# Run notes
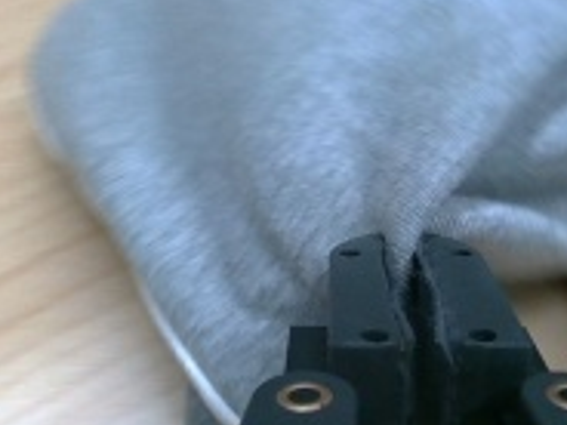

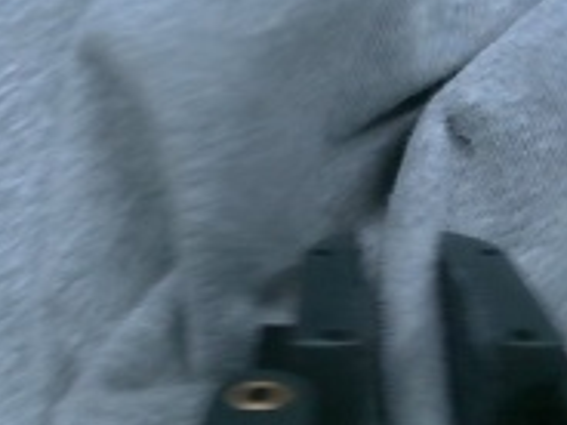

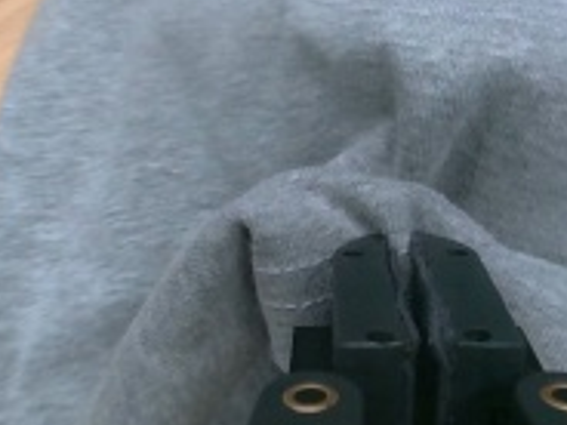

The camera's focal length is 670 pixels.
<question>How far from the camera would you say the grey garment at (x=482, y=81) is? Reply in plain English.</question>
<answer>From where the picture was taken, the grey garment at (x=482, y=81) is about 13.3 centimeters away.</answer>
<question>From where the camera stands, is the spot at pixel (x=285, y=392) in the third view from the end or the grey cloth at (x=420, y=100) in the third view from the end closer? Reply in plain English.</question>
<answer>For the spot at pixel (x=285, y=392) in the third view from the end versus the grey cloth at (x=420, y=100) in the third view from the end, closer to the camera is the spot at pixel (x=285, y=392) in the third view from the end.</answer>
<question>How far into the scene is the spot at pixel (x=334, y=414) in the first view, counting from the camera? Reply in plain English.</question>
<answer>The spot at pixel (x=334, y=414) in the first view lies at roughly 6.7 centimeters from the camera.</answer>
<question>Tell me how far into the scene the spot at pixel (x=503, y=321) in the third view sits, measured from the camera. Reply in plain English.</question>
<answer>From the lens, the spot at pixel (x=503, y=321) in the third view is about 8.1 centimeters away.</answer>
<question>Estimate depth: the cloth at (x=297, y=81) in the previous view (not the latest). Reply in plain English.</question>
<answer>The camera sees the cloth at (x=297, y=81) in the previous view (not the latest) at a depth of 11.2 centimeters.</answer>
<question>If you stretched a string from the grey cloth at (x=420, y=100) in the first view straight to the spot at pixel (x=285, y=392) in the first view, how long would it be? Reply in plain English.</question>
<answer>A string stretched from the grey cloth at (x=420, y=100) in the first view to the spot at pixel (x=285, y=392) in the first view would measure 8.0 centimeters.</answer>
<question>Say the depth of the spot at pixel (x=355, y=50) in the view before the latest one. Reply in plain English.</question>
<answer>Measured from the camera, the spot at pixel (x=355, y=50) in the view before the latest one is 11.8 centimeters away.</answer>
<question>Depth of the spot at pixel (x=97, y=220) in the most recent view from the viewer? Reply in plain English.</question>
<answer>The distance from the camera to the spot at pixel (x=97, y=220) in the most recent view is 16.7 centimeters.</answer>
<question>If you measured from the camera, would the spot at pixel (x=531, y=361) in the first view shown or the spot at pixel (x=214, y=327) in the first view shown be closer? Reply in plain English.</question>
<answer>Weighing the spot at pixel (x=531, y=361) in the first view shown against the spot at pixel (x=214, y=327) in the first view shown for camera distance, the nearer is the spot at pixel (x=531, y=361) in the first view shown.</answer>
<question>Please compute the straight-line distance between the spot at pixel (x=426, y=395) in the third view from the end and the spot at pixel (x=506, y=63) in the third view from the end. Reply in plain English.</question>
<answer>Between the spot at pixel (x=426, y=395) in the third view from the end and the spot at pixel (x=506, y=63) in the third view from the end, the distance is 8.3 centimeters.</answer>
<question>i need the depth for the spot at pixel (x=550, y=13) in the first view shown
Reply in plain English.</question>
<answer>Along the camera's viewing axis, the spot at pixel (x=550, y=13) in the first view shown is 14.0 centimeters out.</answer>
